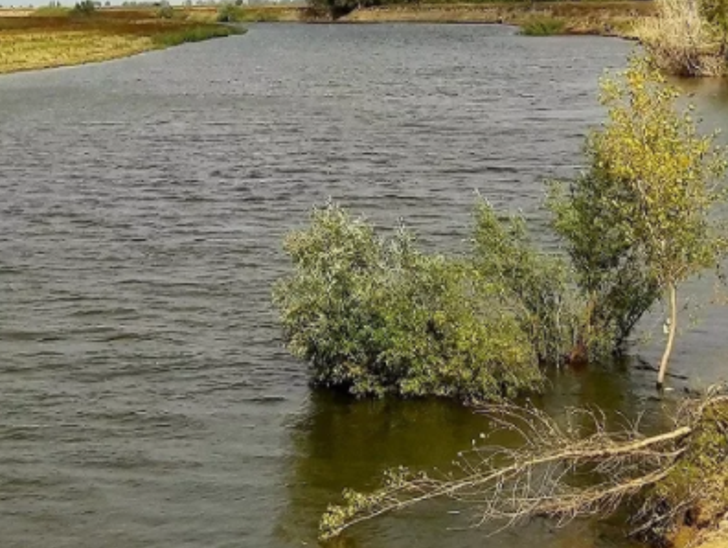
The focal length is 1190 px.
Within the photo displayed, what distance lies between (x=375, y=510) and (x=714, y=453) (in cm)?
399

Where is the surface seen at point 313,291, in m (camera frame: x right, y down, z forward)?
(-0.76, 0.26, 17.94)

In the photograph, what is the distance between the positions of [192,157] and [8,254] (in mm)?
16614

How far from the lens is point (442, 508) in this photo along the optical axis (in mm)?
14621

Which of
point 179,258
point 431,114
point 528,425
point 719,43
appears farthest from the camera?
point 719,43

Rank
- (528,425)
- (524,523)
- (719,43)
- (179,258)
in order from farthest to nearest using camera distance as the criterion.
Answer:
(719,43) → (179,258) → (528,425) → (524,523)

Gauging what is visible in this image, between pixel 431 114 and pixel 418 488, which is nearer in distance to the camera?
pixel 418 488

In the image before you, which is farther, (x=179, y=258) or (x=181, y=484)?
(x=179, y=258)

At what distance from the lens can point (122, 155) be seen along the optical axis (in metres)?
44.1

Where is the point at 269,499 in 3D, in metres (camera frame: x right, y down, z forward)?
(-1.18, 2.78, 14.96)

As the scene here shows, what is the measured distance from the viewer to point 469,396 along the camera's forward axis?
58.0 feet

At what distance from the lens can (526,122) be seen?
2120 inches

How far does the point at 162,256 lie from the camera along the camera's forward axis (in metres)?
27.3

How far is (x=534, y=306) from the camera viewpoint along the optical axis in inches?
751

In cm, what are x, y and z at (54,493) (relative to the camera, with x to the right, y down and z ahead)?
(-389, 275, 1506)

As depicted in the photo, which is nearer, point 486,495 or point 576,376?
point 486,495

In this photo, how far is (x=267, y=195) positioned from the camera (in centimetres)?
3510

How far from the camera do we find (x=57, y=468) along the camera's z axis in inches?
622

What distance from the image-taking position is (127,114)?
58552 mm

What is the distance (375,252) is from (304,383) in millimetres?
2369

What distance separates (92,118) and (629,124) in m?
43.1

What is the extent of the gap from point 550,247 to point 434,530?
13.2 metres

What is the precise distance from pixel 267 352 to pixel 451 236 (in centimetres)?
868
